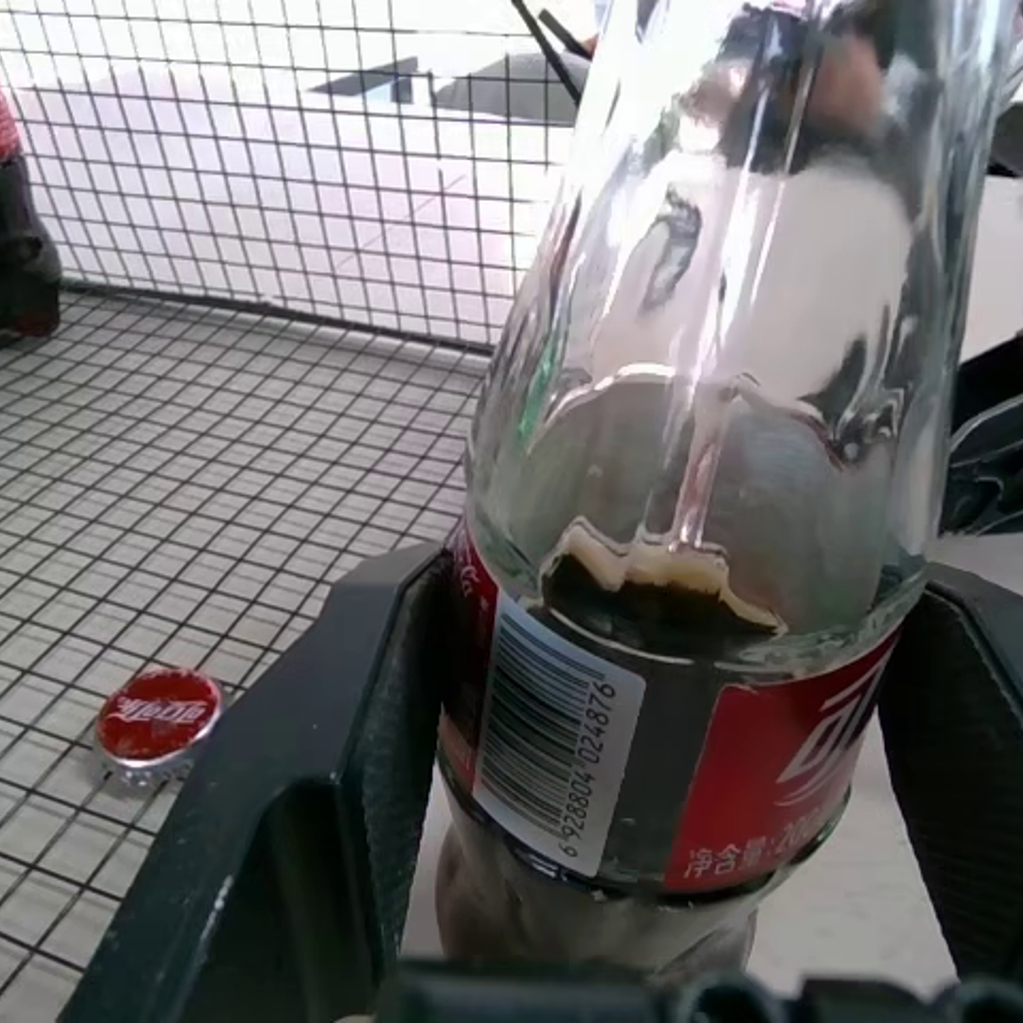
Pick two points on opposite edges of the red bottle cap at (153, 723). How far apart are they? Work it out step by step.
Real span: about 2.6 cm
Endpoints: (120, 777), (188, 669)
Apparent span = sqrt((188 - 120)^2 + (777 - 669)^2) = 128 px
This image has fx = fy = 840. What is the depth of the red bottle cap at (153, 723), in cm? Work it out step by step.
Depth = focal length * real span / apparent span = 840 * 2.6 / 128 = 17.1 cm
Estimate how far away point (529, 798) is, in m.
0.079
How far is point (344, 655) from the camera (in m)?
0.071
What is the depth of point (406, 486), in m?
0.251
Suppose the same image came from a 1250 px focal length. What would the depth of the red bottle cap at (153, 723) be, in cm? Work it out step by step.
Depth = focal length * real span / apparent span = 1250 * 2.6 / 128 = 25.4 cm
